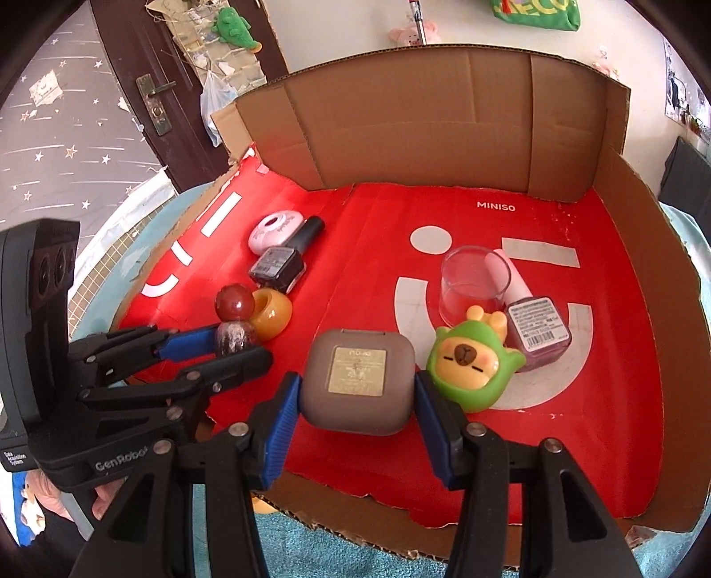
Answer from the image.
Where would the green capybara toy land, bottom or top, once the image is given a quarter-turn clockwise?
(A) top
(B) bottom
Answer: B
If you widened the canvas to add room next to the grey compact on the side away from the green capybara toy, which edge would you extend, right or left?
(A) left
(B) right
Answer: A
